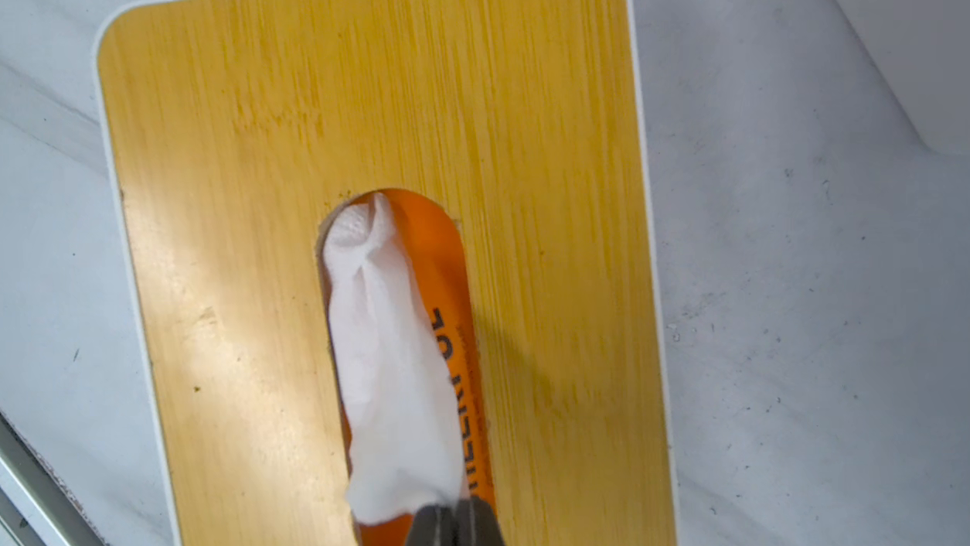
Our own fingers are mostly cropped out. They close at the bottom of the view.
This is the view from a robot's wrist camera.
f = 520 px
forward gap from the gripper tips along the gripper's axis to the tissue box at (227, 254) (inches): 2
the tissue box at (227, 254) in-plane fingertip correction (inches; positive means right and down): (-2, -1)
